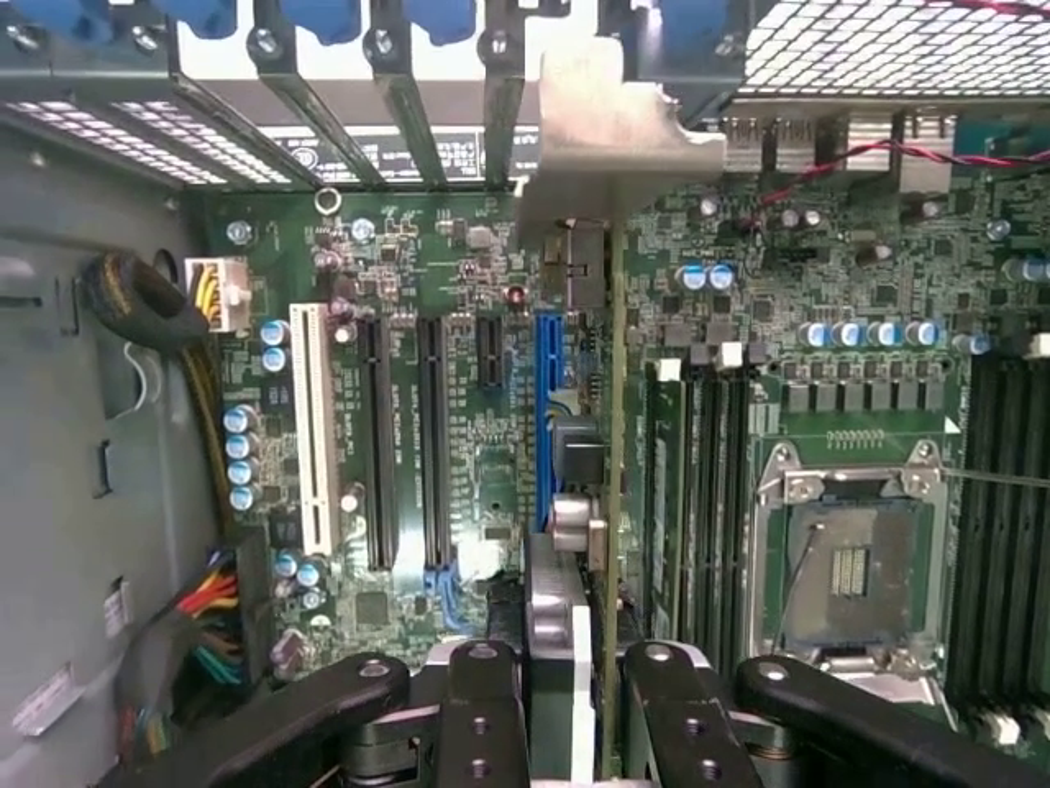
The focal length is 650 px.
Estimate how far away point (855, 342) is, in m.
0.227
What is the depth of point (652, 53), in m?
0.116
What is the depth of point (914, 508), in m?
0.242
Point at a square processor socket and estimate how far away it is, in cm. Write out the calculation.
Position in the image: (858, 595)
Opposite edges: (786, 574), (924, 574)
Apparent size = 924 - 786 = 138 px
True size ≈ 5.5 cm
Distance from the camera = focal length · true size / apparent size = 650 · 5.5 / 138 = 25.9 cm
